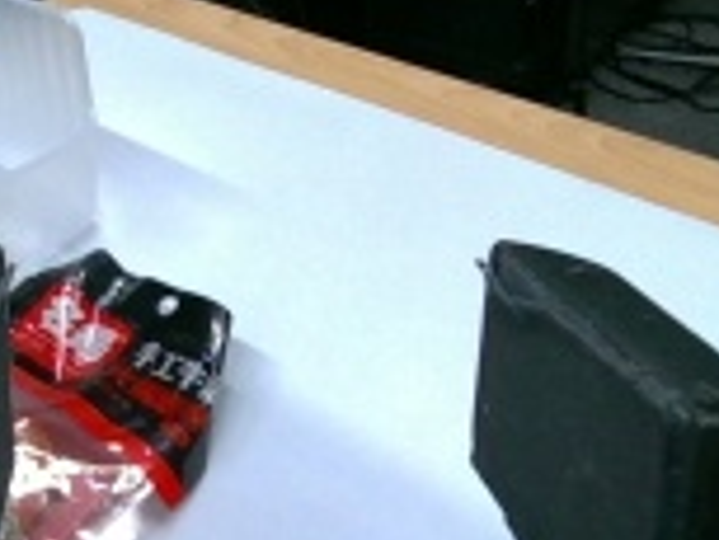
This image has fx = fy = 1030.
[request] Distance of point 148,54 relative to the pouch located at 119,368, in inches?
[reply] About 11.3 inches
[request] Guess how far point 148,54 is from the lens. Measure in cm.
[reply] About 58.1 centimeters
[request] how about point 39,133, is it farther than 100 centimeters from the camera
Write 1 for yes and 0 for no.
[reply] 0
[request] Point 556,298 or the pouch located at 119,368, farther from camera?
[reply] The pouch located at 119,368
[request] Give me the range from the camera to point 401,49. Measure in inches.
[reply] About 72.0 inches
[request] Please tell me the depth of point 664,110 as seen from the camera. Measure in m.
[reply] About 1.864 meters
